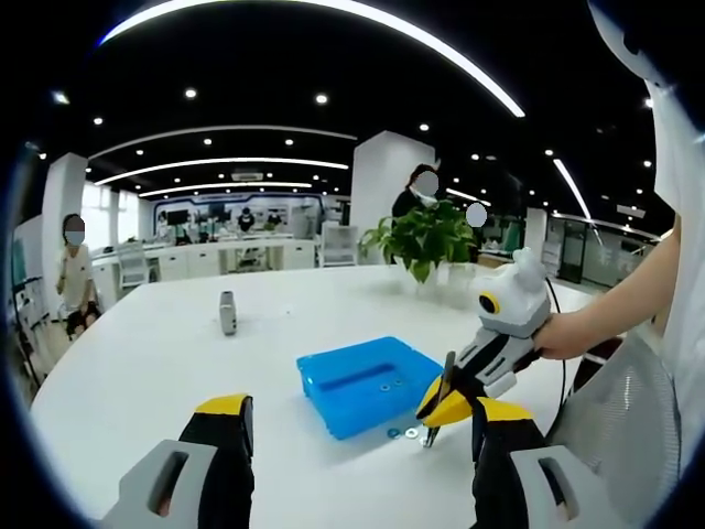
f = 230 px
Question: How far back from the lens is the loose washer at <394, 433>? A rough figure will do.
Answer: about 24cm

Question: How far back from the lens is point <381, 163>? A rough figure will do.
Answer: about 300cm

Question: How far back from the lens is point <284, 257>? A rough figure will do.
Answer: about 263cm

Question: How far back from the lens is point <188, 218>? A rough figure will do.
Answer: about 391cm

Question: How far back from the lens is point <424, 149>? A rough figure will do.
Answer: about 309cm

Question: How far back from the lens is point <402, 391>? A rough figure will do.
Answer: about 25cm

